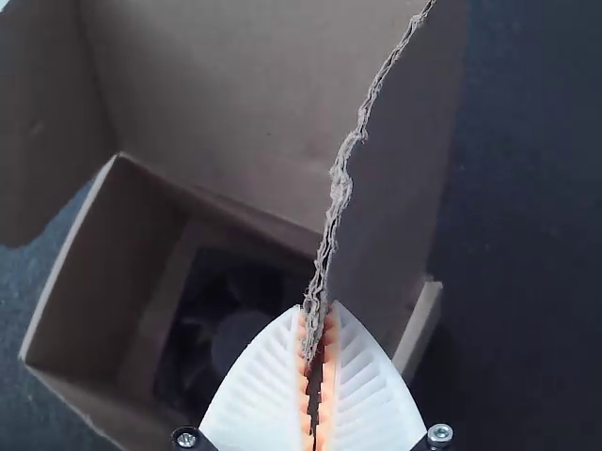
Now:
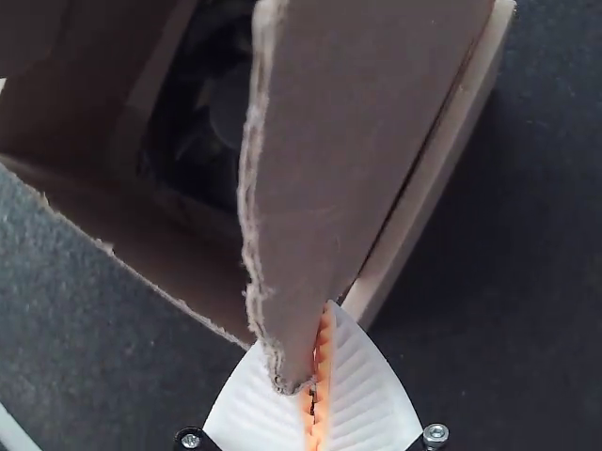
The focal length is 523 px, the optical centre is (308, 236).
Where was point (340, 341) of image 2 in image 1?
moved
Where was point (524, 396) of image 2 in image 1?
out of view
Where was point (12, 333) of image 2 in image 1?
out of view
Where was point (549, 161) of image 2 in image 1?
[486, 390]
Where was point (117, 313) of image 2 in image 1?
out of view
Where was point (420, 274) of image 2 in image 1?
out of view
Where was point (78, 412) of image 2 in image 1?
out of view
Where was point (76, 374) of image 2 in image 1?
out of view
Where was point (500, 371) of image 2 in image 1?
out of view
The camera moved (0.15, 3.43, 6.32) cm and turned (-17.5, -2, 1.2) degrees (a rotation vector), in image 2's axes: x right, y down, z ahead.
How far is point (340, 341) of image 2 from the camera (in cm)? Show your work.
In image 1: it moved, so can't triangulate
Depth ≈ 12.4 cm
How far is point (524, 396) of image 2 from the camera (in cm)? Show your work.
In image 1: out of view, so can't triangulate
Depth ≈ 20.2 cm
